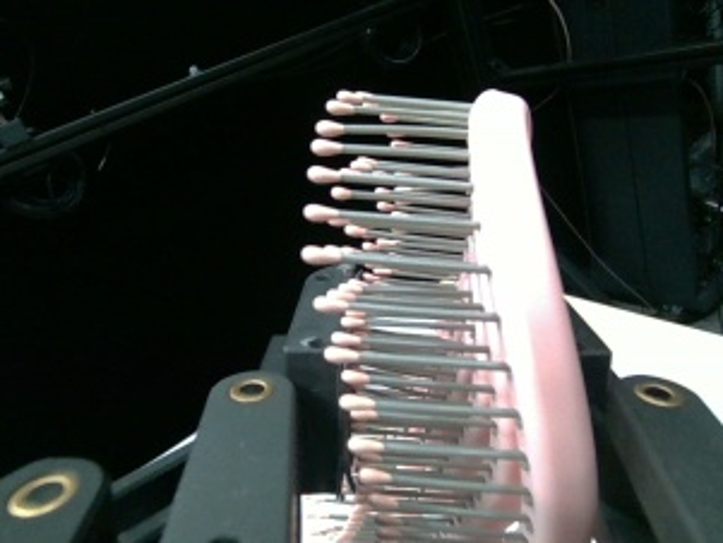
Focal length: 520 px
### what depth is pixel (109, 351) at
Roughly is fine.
1.02 metres

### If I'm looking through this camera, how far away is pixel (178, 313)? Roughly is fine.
1.07 metres

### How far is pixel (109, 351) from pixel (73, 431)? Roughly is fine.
0.16 metres

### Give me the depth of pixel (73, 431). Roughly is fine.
1.01 metres

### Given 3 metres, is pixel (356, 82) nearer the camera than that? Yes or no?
yes

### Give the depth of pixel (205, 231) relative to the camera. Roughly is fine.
1.07 metres

